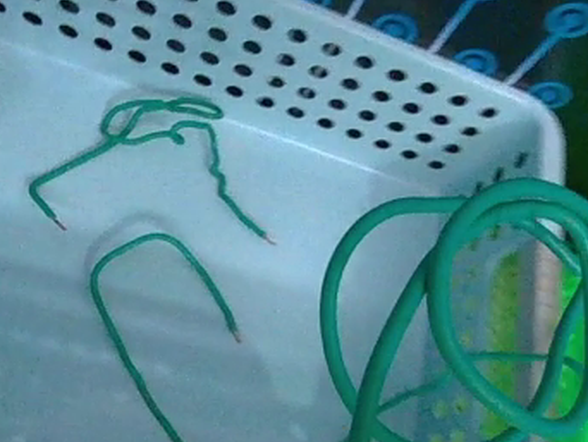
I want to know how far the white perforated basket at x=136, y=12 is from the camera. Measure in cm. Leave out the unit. 27.9
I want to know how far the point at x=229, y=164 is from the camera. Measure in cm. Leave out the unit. 31.6
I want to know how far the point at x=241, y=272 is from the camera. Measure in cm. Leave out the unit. 29.9
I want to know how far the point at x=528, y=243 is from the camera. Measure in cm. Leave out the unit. 26.3
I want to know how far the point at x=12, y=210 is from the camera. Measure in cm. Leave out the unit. 28.1
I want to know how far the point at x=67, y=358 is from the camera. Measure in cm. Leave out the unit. 26.5
